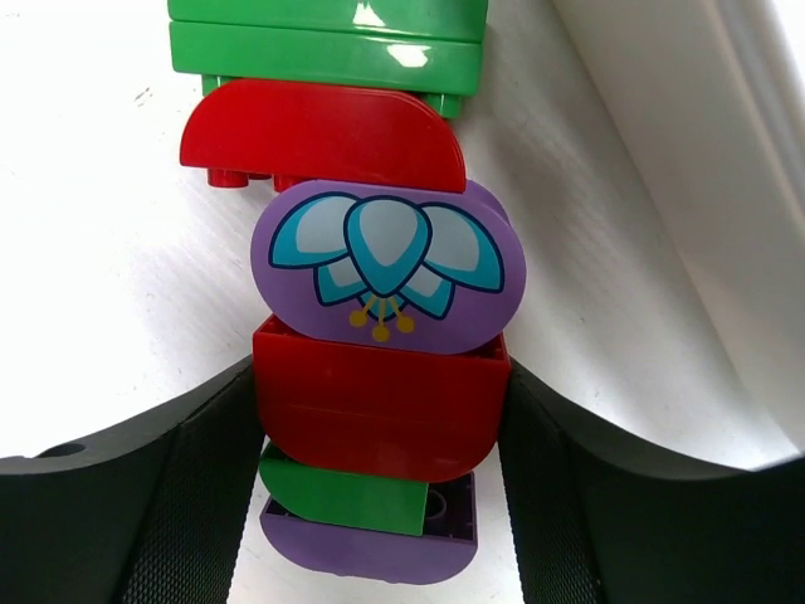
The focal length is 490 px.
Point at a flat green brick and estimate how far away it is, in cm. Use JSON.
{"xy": [327, 44], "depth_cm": 9.7}
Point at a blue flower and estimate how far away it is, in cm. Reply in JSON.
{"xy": [384, 264], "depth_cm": 11.0}
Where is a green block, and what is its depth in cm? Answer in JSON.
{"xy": [340, 497], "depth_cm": 13.7}
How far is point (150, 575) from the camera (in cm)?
7.9
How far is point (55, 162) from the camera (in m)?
0.15
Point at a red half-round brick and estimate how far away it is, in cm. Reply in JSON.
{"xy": [321, 132], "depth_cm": 10.2}
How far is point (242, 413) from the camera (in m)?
0.12
